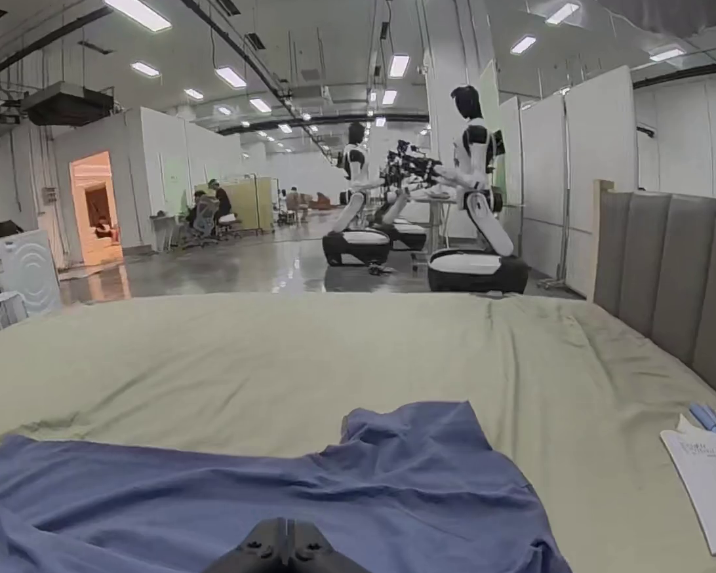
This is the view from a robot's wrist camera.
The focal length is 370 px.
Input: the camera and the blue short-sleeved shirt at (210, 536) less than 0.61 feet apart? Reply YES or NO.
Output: NO
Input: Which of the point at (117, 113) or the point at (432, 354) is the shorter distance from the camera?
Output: The point at (432, 354)
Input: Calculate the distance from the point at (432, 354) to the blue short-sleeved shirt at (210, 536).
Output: 1.6 feet
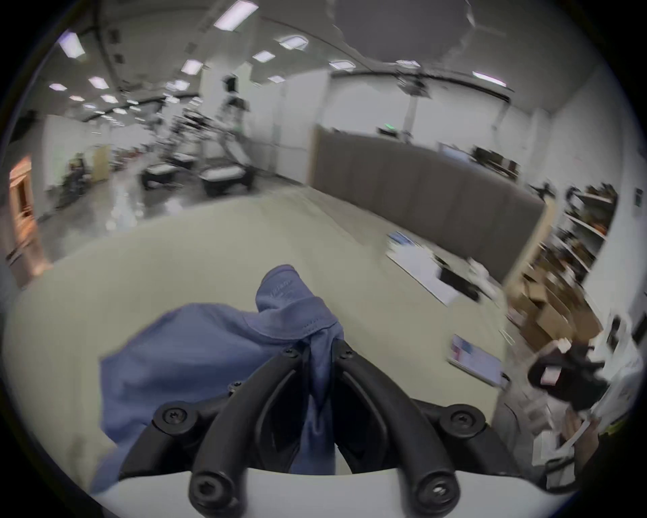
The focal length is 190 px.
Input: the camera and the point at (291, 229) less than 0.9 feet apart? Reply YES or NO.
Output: NO
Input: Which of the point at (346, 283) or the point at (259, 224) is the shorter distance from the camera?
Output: The point at (346, 283)
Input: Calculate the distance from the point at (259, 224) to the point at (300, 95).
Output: 8.9 feet
